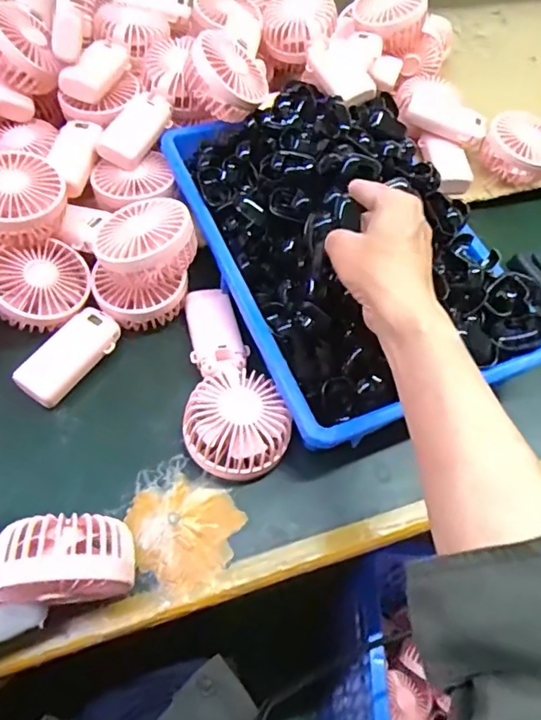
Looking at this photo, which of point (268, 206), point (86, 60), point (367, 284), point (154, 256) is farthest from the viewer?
point (86, 60)

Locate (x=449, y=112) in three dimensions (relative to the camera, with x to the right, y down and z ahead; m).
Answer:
(0.210, -0.292, 0.631)

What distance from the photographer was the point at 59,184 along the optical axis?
477 mm

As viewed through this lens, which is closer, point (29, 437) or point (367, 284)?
point (367, 284)

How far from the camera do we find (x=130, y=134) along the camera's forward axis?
1.749 feet

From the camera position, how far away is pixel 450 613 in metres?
0.257

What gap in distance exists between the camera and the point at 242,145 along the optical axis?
519mm

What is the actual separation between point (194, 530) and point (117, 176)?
36.1cm

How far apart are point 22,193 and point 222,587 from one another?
36.4 centimetres

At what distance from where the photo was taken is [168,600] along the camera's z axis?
39.5 centimetres

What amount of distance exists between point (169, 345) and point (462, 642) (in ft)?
1.097

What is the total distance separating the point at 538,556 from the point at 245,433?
9.05 inches

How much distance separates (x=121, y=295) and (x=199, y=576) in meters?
0.243

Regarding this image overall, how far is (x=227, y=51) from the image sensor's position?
20.60 inches

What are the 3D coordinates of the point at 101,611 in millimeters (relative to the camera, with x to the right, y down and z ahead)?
(-117, 174, 383)

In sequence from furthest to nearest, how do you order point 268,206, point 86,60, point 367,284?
point 86,60, point 268,206, point 367,284

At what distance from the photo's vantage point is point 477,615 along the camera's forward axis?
24.7 centimetres

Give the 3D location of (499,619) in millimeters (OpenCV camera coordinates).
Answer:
(97, 110, 241)

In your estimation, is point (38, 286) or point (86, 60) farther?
point (86, 60)

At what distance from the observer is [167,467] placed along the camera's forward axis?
448 mm

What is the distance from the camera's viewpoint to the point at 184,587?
15.72 inches

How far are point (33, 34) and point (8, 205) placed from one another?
211 millimetres
